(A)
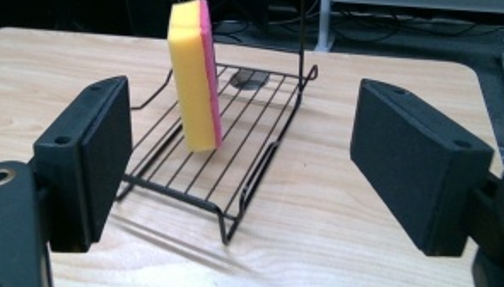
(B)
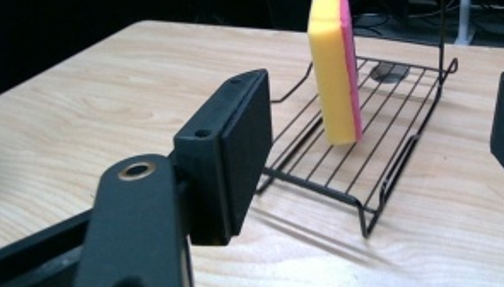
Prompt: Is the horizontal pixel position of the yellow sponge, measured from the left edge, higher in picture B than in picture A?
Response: yes

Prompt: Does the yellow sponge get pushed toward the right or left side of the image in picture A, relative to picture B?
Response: left

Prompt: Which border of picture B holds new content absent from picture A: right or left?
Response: left

